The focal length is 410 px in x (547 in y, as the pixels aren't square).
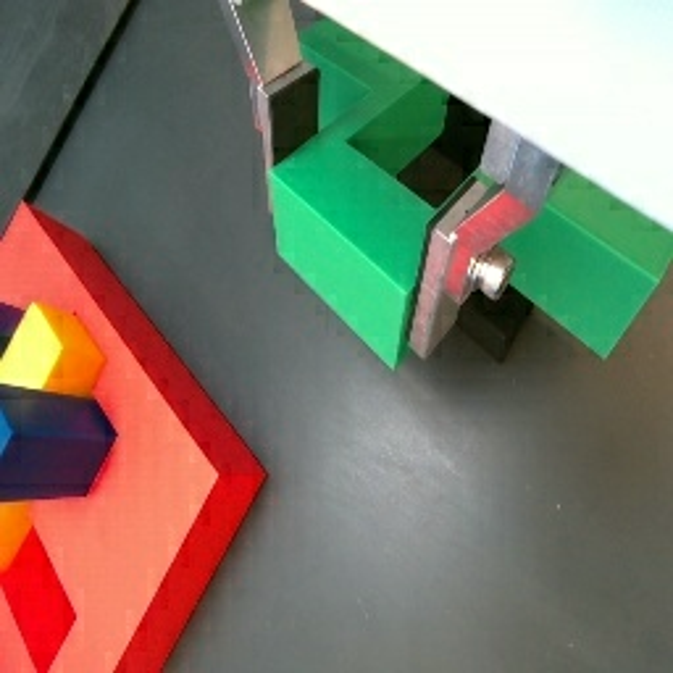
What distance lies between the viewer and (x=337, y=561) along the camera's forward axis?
0.754 ft

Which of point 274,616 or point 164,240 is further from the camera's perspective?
point 164,240

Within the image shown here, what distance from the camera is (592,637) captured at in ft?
0.60

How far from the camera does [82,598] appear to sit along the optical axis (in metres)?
0.22

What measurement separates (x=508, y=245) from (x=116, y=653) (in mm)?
236

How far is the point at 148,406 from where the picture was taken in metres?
0.23

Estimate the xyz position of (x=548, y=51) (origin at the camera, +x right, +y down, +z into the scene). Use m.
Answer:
(0.033, -0.033, 0.062)

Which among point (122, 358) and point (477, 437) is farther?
point (122, 358)

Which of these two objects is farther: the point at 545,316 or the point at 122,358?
the point at 122,358

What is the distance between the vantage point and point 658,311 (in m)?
0.20

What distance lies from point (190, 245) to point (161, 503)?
149mm

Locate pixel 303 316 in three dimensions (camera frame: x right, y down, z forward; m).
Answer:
(-0.016, -0.011, 0.262)

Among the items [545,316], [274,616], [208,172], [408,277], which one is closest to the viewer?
[408,277]

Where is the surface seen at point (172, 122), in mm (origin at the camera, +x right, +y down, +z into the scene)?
(-127, -133, 333)

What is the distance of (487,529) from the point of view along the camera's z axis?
0.677 ft

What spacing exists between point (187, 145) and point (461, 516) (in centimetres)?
27.9

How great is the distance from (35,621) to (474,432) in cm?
26.5

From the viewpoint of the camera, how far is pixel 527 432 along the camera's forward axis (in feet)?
0.68

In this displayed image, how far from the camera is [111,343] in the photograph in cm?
24.3

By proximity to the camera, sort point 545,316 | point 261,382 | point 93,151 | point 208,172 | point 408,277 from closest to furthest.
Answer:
point 408,277
point 545,316
point 261,382
point 208,172
point 93,151

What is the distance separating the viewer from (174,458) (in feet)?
0.70

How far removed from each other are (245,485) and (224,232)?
5.41 inches

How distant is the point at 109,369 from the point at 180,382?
0.04 meters
